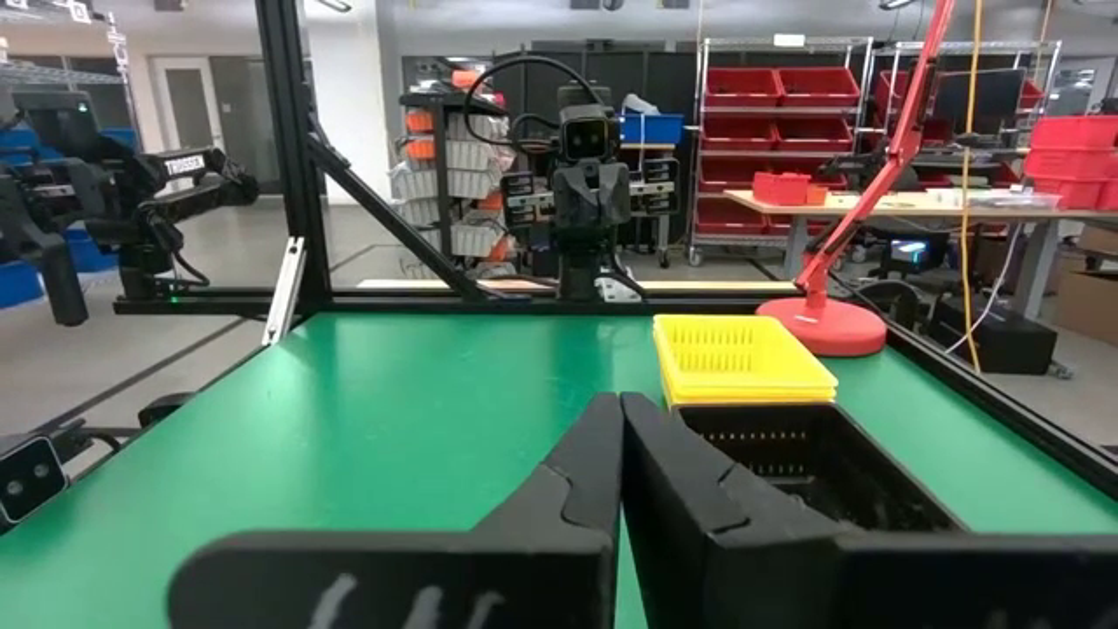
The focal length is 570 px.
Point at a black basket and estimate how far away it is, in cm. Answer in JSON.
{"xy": [800, 444], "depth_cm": 36.7}
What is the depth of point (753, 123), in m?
3.548
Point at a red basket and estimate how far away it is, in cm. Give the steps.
Location: (816, 86)
Edge pixels: (785, 87), (858, 87)
Apparent size = 858 − 785 = 73 px
True size ≈ 43.5 cm
Distance = focal length × true size ÷ apparent size = 570 × 43.5 ÷ 73 = 339.7 cm
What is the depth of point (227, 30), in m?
3.752
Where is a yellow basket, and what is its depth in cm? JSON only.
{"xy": [736, 360], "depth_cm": 50.7}
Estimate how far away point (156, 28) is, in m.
3.674
